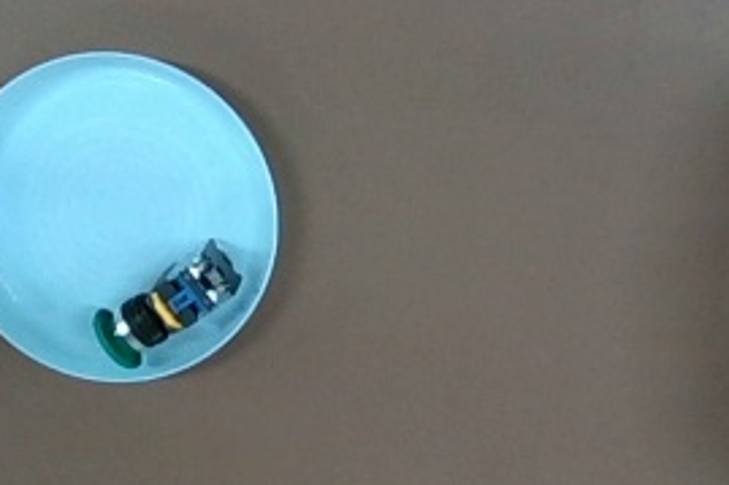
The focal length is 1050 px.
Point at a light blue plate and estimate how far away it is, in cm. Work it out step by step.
Position in the image: (109, 161)
Opposite edges: (112, 55), (112, 380)
Size in pixels = 380 − 55 = 325 px
Physical size ≈ 18.4 cm
Distance from the camera = focal length × physical size ÷ size in pixels = 1050 × 18.4 ÷ 325 = 59.4 cm
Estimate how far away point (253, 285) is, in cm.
58.8
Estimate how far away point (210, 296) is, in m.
0.577
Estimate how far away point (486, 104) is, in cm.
58.2
